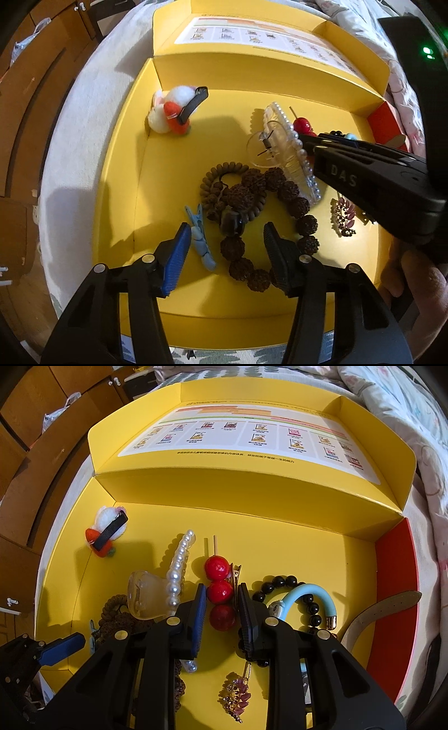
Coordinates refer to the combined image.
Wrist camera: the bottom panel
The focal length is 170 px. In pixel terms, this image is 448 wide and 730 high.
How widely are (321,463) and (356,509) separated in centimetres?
4.7

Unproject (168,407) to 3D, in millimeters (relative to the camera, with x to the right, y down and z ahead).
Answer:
(-97, -256, 234)

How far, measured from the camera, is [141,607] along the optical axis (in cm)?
10.5

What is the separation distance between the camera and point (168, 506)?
178 mm

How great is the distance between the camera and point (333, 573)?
125 millimetres

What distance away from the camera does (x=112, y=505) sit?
0.195m

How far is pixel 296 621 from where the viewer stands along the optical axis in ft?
0.375

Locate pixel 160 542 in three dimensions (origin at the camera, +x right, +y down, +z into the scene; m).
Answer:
(-0.059, -0.003, 0.161)

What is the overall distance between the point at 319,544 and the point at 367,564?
0.194 ft

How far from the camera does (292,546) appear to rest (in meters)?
0.141

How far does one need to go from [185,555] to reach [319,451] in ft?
0.501

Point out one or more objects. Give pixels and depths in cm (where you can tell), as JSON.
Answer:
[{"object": "black bead bracelet", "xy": [288, 590]}, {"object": "red candied-berry hair clip", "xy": [220, 590], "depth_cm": 11.7}, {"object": "yellow box", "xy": [280, 545], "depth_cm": 14.3}, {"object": "plush bunny-and-carrot clip", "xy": [108, 531], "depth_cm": 14.5}]

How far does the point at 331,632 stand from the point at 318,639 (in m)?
0.066

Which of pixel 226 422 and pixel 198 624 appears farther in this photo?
pixel 226 422

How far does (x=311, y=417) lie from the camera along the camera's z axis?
0.181m

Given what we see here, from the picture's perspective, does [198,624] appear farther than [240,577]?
No

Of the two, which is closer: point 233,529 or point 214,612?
point 214,612

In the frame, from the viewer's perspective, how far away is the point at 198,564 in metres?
0.145
